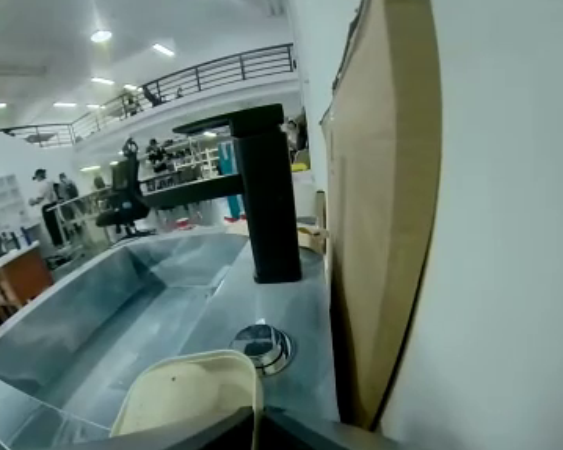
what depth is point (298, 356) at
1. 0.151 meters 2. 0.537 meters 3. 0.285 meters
1
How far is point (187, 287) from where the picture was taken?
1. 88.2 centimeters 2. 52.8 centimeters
2
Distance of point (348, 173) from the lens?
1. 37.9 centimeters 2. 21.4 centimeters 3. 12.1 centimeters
2
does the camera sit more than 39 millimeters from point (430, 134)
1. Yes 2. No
1
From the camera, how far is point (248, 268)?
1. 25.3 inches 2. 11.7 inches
2
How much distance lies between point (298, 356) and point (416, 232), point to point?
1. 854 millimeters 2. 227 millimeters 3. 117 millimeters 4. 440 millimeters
3
